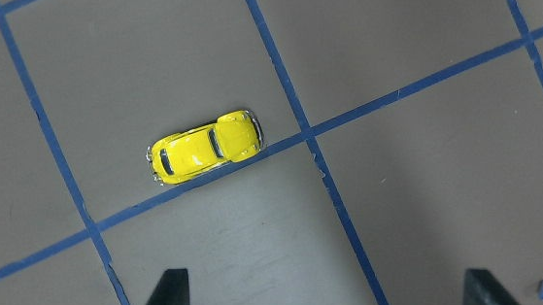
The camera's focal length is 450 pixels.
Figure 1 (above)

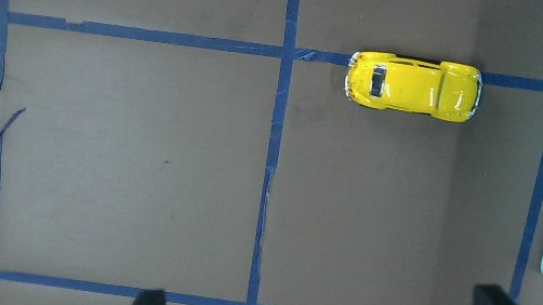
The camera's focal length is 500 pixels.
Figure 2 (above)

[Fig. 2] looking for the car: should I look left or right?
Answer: right
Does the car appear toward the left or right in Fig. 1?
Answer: left
